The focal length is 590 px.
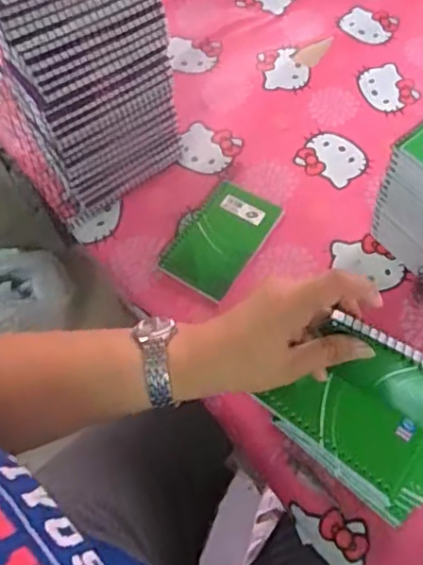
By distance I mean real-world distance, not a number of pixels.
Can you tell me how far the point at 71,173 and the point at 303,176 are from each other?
26.0 cm

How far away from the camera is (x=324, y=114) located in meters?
0.72

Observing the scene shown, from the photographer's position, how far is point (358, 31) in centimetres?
77.5

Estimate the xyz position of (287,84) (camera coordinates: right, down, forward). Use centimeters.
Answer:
(10.1, -26.2, 74.2)

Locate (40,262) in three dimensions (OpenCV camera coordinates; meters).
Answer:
(-0.366, -0.056, 1.365)

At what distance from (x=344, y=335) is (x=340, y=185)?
0.30 m

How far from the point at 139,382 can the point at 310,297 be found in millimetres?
128

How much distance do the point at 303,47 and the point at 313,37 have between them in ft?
0.09

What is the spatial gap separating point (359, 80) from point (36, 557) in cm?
64.5

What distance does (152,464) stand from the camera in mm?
687

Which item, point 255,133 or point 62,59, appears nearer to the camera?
point 62,59

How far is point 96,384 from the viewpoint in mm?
419

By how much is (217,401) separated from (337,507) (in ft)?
0.45

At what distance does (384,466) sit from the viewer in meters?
0.46

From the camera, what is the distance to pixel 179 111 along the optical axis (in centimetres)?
73.8

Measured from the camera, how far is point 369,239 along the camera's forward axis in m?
0.64

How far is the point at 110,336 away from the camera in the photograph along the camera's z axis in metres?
0.43

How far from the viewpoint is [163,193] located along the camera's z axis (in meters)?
0.69

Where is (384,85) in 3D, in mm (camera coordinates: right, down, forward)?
(229, -260, 727)
